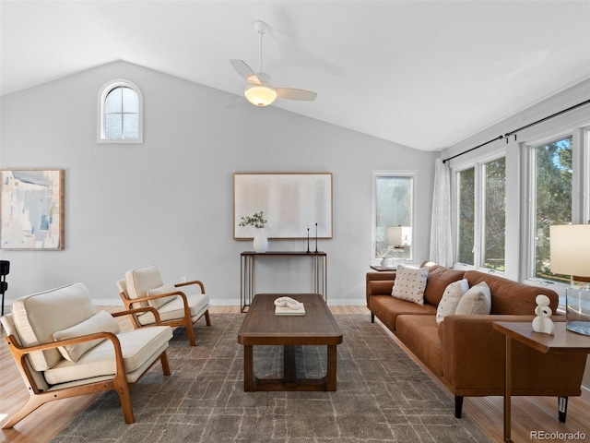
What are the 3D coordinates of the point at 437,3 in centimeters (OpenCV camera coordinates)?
(101, -155, 229)

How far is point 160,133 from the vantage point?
16.9 feet

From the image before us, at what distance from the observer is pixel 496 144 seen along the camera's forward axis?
378 cm

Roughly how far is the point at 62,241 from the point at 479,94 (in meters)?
6.04

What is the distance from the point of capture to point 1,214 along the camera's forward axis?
5.07 meters

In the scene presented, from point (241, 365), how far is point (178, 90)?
4.30 metres

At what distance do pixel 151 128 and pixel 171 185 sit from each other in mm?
951

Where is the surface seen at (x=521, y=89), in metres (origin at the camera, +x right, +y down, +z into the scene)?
(2.07, -1.20, 2.96)

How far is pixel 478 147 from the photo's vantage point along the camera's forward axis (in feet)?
13.2

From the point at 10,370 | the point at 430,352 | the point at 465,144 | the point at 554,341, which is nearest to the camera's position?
the point at 554,341

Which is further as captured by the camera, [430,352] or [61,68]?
[61,68]

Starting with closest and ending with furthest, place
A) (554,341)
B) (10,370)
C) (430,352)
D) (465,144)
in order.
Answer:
(554,341) < (430,352) < (10,370) < (465,144)

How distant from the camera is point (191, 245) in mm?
5152

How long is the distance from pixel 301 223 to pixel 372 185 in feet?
4.27

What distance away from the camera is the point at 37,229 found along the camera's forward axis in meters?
5.07

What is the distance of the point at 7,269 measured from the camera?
438cm

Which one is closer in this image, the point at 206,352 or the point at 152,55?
the point at 206,352

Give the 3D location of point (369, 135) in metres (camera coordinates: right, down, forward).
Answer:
(1.20, -1.39, 5.22)

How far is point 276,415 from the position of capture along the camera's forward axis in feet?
6.93

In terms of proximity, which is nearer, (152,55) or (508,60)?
(508,60)

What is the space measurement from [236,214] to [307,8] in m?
3.09

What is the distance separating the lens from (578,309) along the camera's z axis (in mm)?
1811

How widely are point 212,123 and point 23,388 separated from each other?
13.1ft
